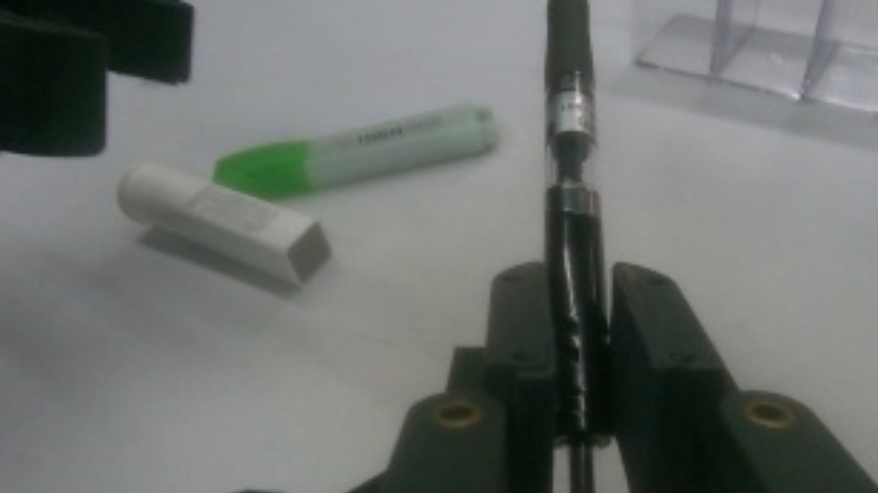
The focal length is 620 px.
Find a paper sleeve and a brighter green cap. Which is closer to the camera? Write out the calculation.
Paper sleeve: at (223, 223), depth ~ 22.5 cm
Brighter green cap: at (263, 169), depth ~ 25.8 cm
Compare the depths: 22.5 < 25.8
Answer: paper sleeve
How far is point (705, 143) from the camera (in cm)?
26.0
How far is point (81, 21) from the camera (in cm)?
17.1
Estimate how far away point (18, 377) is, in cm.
21.1
